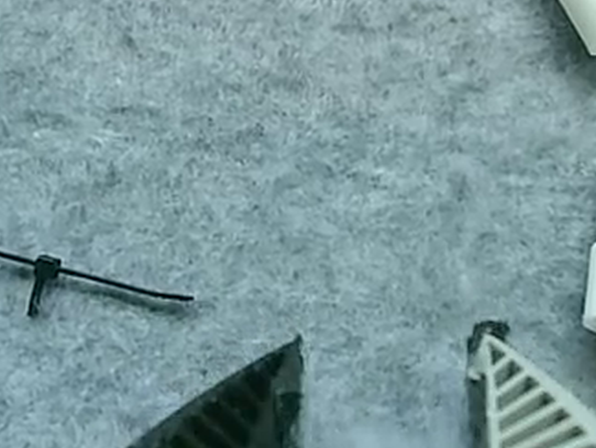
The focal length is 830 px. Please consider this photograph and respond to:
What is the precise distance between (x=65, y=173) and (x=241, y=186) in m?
0.042

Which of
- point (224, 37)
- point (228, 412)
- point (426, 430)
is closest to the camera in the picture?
point (228, 412)

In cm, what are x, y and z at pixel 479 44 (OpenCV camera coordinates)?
(4.2, -4.2, 19.3)

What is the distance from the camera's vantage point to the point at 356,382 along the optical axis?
0.577 feet

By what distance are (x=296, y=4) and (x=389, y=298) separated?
75 millimetres

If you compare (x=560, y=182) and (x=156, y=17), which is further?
(x=156, y=17)

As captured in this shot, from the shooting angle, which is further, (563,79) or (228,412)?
(563,79)

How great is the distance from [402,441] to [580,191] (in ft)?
0.219

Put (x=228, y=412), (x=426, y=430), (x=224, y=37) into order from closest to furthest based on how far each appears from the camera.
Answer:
(x=228, y=412) < (x=426, y=430) < (x=224, y=37)

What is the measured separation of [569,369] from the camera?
172mm

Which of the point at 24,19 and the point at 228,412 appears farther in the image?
the point at 24,19

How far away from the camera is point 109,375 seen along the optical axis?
0.183 metres

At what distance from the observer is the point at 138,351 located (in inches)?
7.23

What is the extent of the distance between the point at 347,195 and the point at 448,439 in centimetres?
5.8

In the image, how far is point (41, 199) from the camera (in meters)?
0.196

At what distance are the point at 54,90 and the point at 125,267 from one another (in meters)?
0.048

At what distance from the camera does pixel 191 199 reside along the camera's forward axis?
19.2 centimetres

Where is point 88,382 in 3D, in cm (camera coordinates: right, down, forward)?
(-4.6, 3.5, 18.3)

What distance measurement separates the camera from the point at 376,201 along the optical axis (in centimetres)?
18.6

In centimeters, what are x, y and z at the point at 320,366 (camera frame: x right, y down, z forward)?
(0.5, 3.1, 17.8)

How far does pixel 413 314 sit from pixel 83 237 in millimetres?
77

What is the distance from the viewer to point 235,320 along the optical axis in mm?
183

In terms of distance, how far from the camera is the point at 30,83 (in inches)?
8.06
